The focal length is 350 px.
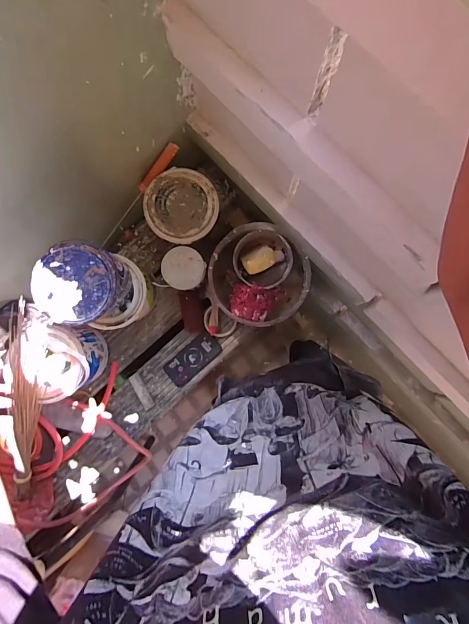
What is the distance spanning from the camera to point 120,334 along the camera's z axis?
102.7 cm

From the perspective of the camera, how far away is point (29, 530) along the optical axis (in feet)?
3.13

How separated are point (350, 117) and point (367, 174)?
0.08 m

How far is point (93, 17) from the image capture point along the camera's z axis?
447 mm

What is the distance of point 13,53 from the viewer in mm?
413

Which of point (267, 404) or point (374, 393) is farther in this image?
point (374, 393)

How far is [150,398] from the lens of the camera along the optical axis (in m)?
0.99

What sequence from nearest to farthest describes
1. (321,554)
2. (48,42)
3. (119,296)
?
(321,554)
(48,42)
(119,296)

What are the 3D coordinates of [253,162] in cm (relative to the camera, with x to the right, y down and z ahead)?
(4.2, -34.1, 77.1)

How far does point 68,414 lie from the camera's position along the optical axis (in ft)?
3.20

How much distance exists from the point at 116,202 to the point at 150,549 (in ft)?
2.44

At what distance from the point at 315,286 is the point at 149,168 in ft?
1.85

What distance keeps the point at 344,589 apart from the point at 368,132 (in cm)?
47.3

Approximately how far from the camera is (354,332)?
103.5 cm

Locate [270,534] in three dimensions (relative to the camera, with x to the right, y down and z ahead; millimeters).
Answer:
(26, 163, 276)

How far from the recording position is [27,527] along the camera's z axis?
3.133 ft

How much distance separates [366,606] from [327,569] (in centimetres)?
2.8

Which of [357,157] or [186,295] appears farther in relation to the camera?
[186,295]

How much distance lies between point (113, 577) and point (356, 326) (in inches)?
34.49

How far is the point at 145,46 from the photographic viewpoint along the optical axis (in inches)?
21.25

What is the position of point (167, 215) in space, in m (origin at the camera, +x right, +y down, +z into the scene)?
(-0.163, -0.235, 0.828)

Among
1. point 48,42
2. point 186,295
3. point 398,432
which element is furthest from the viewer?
point 186,295

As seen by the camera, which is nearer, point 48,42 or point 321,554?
point 321,554
